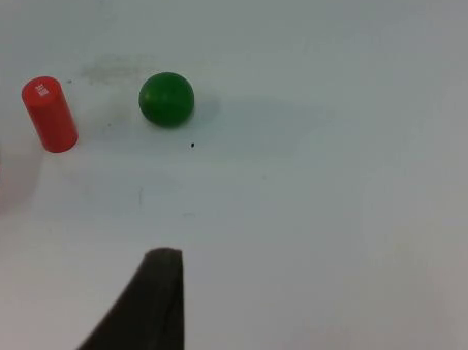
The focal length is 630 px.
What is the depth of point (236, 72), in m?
0.55
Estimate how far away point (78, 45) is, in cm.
57.8
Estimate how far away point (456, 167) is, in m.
0.47
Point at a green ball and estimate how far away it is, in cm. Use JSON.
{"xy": [165, 94], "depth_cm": 48.6}
